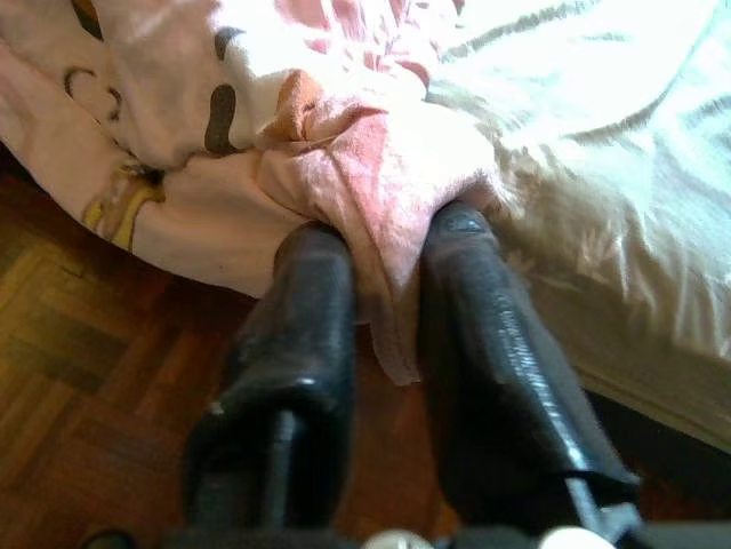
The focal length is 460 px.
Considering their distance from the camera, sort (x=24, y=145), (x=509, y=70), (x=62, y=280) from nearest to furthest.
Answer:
(x=24, y=145) < (x=509, y=70) < (x=62, y=280)

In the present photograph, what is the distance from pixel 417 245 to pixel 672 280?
1.397 feet

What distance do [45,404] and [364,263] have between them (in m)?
0.702

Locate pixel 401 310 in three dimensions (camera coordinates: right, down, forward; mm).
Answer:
(6, 7, 73)

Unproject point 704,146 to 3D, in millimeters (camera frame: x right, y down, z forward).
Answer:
(428, -153, 562)

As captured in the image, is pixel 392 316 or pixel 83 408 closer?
pixel 392 316

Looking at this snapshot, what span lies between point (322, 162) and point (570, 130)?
45.7 centimetres

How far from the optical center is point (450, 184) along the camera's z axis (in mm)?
75

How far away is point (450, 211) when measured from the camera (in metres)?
0.075

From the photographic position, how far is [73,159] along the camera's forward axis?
0.325 metres

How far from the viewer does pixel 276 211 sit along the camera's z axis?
0.318ft

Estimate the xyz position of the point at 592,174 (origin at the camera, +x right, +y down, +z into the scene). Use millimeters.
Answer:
(235, -97, 460)

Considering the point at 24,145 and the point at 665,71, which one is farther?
the point at 665,71

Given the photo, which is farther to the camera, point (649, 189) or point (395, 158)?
point (649, 189)

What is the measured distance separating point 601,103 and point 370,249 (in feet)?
1.736

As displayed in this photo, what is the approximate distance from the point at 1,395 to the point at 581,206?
2.400 ft

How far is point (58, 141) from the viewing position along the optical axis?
0.335 m

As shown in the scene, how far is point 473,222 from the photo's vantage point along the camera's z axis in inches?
2.86

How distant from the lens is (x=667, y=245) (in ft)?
1.421

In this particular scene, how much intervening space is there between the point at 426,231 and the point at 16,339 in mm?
726

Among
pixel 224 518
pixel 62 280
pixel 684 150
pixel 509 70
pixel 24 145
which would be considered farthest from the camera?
pixel 62 280

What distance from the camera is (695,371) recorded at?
1.237ft

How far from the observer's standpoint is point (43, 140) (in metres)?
0.336
